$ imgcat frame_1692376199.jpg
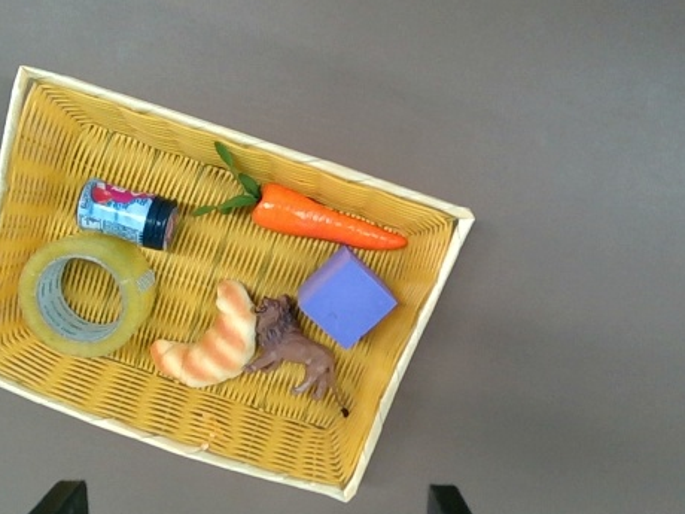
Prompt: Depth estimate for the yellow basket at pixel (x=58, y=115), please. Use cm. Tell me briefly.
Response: Approximately 49.1 centimetres.

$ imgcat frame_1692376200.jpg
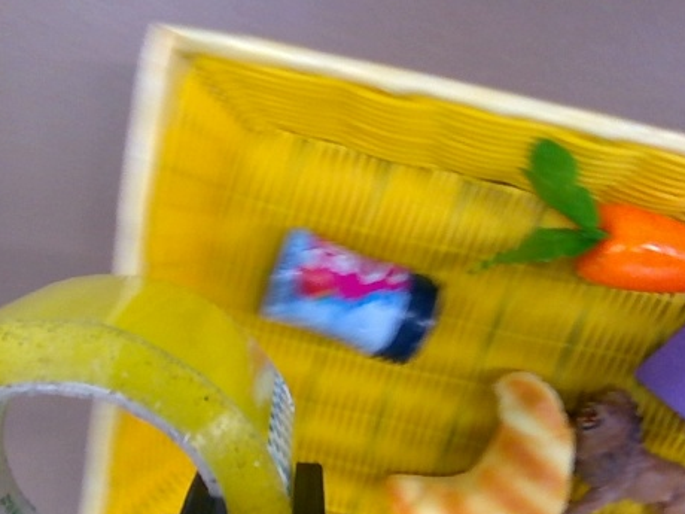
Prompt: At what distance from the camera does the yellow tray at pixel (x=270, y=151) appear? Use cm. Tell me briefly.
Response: About 29.9 centimetres.

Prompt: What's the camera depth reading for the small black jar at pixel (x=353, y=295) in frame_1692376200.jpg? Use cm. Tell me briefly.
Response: Depth: 26.8 centimetres.

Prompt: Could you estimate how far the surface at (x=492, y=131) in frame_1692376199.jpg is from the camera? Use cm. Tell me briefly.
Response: Around 54.2 centimetres.

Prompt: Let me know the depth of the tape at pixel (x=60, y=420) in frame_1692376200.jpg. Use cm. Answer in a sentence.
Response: It's roughly 33.5 centimetres from the lens.

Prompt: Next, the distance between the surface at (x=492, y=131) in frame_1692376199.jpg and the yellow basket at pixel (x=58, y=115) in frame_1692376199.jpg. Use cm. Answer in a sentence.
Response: It's about 38.6 centimetres.

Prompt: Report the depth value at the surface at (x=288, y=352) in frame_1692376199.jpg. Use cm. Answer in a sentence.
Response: I'd estimate 53.7 centimetres.

